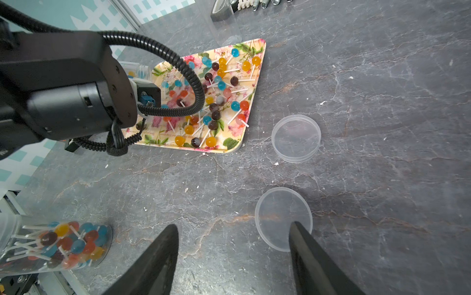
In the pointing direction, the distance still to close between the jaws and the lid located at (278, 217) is 0.06 m.
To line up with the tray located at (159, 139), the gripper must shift left.
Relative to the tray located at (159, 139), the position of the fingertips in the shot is lower.
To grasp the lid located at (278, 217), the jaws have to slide right.
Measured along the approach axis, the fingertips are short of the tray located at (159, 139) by 0.22 m.
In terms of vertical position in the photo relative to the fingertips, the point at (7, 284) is further down.
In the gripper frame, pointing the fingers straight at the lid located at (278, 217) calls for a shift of 0.05 m to the right and 0.05 m down.
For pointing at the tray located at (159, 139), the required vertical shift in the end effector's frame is down.
